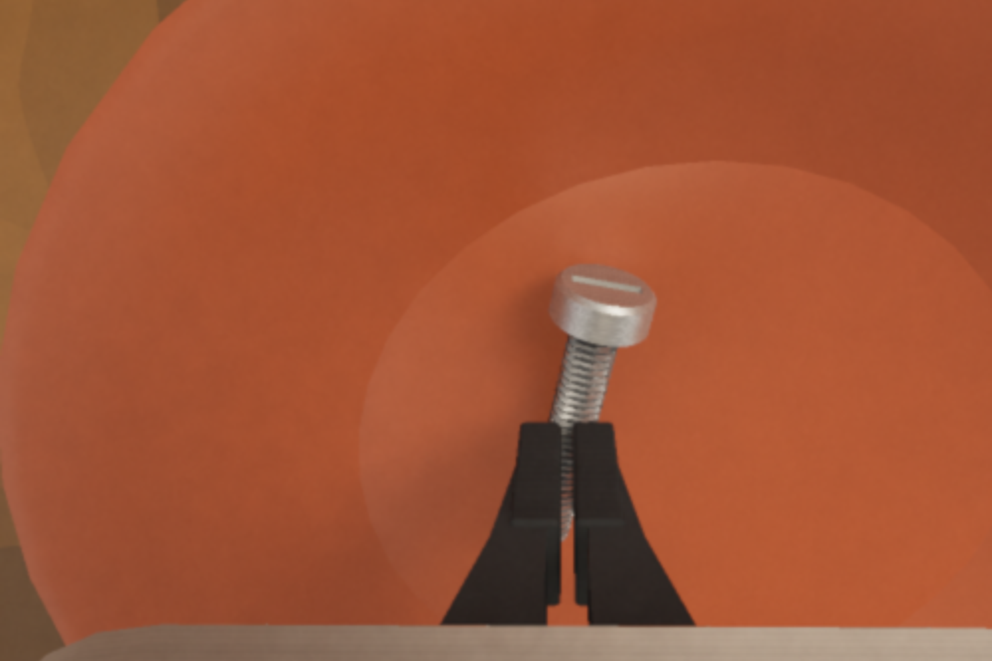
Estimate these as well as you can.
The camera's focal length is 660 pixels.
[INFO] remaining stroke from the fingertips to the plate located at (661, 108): 7 mm.
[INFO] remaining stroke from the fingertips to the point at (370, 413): 14 mm.
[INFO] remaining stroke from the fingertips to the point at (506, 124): 5 mm.
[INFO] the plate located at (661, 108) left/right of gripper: Right.
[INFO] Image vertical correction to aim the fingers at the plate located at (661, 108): Up.
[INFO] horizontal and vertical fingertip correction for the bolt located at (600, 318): Right 4 mm; up 24 mm.
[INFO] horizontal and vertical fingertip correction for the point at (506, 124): Left 8 mm; up 50 mm.
